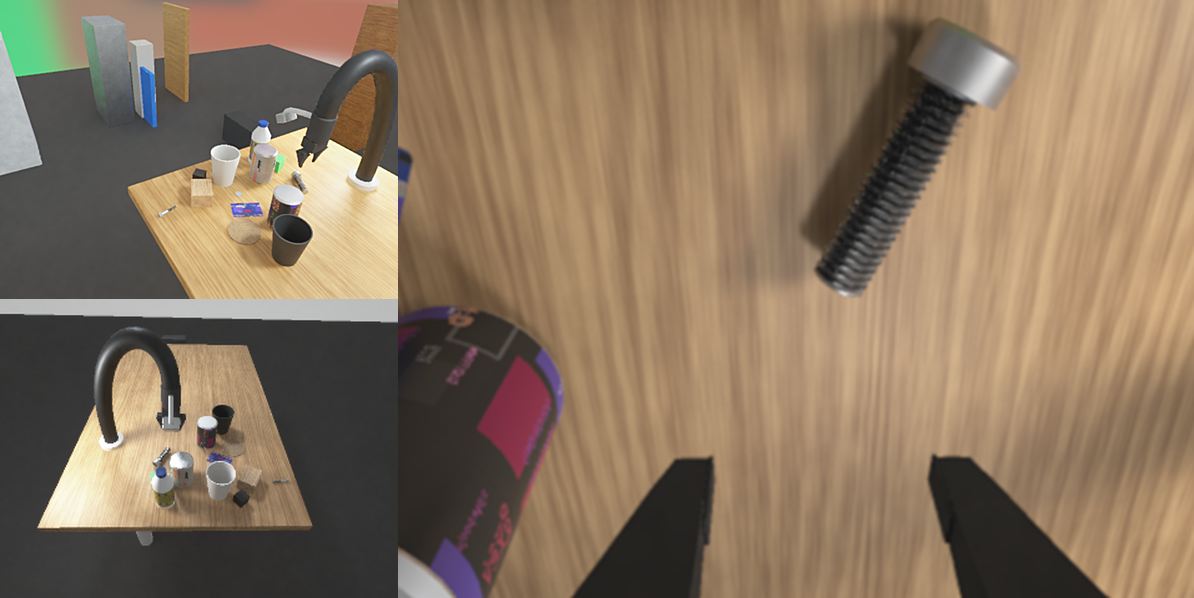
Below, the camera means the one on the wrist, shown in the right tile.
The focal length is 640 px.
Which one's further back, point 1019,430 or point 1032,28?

point 1019,430

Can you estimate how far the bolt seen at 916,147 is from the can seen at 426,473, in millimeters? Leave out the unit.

168

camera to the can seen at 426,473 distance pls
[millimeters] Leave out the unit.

167

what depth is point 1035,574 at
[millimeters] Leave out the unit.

102

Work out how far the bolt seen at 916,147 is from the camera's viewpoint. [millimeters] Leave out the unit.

200

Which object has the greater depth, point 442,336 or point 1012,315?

point 1012,315

